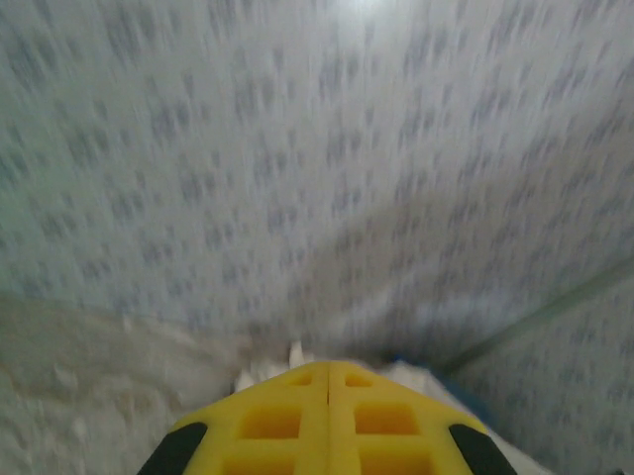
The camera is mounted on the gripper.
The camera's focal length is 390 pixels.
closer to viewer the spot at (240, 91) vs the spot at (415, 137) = the spot at (240, 91)
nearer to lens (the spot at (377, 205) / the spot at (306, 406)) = the spot at (306, 406)
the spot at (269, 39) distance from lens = 13.5 inches
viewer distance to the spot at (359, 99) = 15.9 inches
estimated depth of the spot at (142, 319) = 24.4 inches
